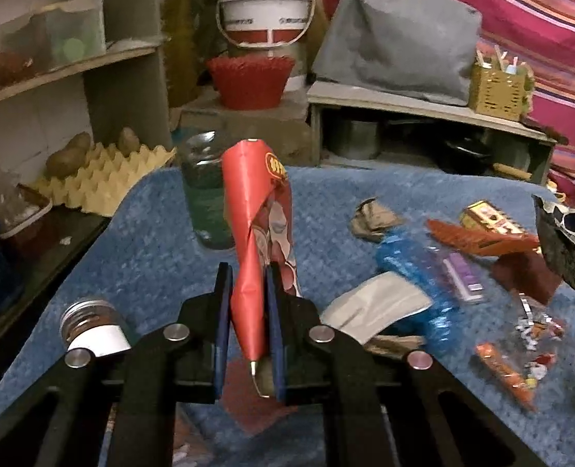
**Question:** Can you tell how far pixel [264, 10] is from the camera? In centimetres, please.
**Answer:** Looks like 75.6 cm.

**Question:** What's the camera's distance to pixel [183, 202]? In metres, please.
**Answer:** The depth is 0.415 m.

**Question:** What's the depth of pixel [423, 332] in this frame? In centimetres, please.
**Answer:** Estimated at 23.7 cm.

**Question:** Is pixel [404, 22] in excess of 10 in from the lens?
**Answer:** Yes.

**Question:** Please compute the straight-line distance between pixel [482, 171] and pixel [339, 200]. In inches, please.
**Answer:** It comes to 25.0 in.

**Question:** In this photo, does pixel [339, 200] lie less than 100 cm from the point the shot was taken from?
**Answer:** Yes.

